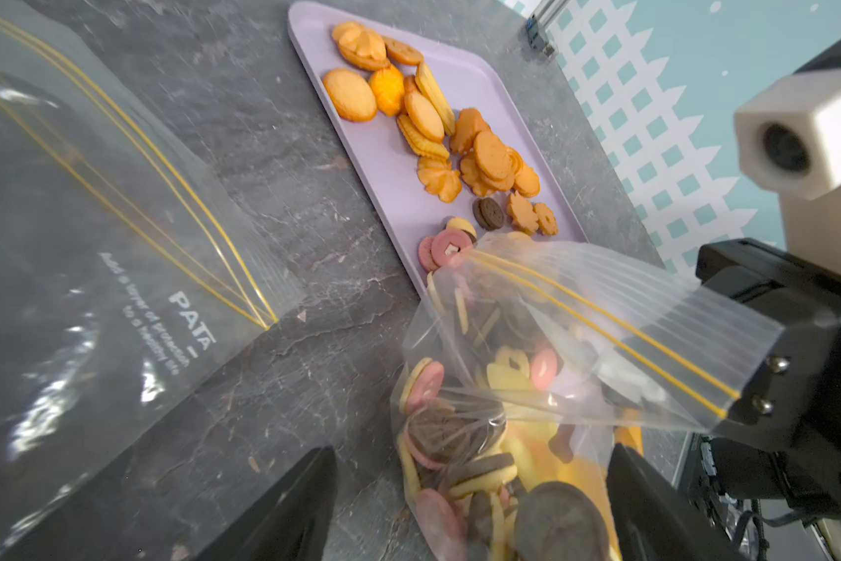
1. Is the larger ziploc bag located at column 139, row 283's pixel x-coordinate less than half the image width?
Yes
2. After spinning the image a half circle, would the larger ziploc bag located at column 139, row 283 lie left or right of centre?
Right
